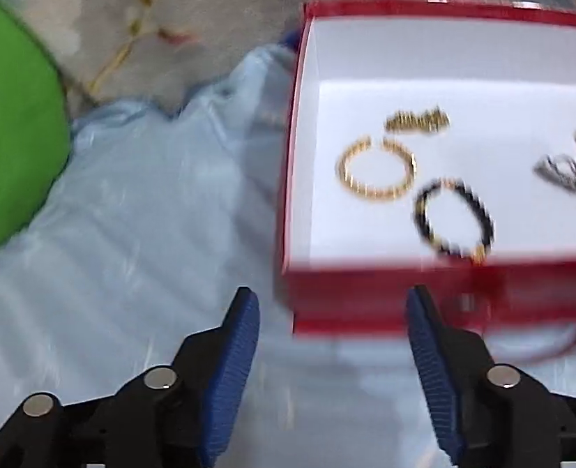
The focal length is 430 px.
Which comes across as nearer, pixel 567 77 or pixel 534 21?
pixel 534 21

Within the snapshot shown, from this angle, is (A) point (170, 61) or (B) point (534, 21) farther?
(A) point (170, 61)

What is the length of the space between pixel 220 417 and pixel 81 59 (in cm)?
40.6

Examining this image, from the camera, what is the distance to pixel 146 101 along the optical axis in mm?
430

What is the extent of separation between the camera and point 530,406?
6.5 centimetres

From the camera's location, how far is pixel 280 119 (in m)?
0.364

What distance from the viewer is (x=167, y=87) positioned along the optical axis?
417 millimetres

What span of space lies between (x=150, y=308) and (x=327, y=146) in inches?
7.47

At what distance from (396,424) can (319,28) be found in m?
0.313

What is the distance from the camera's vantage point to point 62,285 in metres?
0.303

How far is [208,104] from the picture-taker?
38.8 centimetres

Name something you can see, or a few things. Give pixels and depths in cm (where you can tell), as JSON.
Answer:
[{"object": "black bead bracelet", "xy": [453, 218]}, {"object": "pale blue sheet", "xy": [135, 232], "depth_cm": 32.2}, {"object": "gold bangle", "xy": [376, 169]}, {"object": "box", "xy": [505, 296], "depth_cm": 21.1}]

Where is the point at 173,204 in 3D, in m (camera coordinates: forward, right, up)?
(0.330, -0.091, 0.022)

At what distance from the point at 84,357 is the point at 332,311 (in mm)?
174

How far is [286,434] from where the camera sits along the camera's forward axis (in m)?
0.228

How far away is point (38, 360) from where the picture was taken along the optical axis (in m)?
0.266

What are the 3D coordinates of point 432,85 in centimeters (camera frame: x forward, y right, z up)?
(37.4, 13.7, 14.0)

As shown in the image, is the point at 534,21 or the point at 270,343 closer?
the point at 270,343
